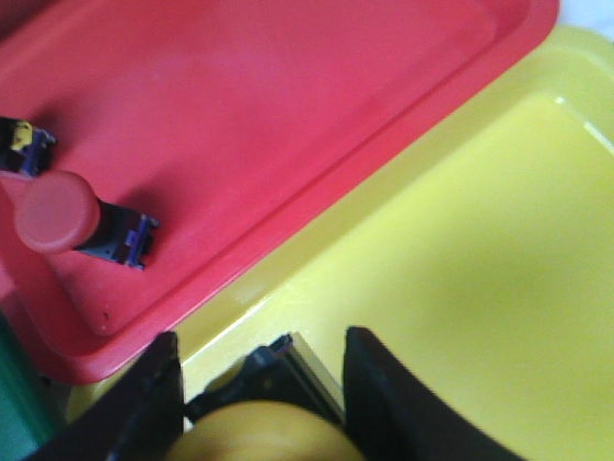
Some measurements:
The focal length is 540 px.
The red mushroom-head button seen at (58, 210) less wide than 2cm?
No
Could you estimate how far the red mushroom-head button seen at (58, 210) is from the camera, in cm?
24.0cm.
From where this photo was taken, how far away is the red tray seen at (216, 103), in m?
Estimated at 0.323m.
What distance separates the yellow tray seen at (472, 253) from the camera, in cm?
Maybe 27.7cm.
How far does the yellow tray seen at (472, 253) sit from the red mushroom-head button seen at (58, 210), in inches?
I get 8.0in.
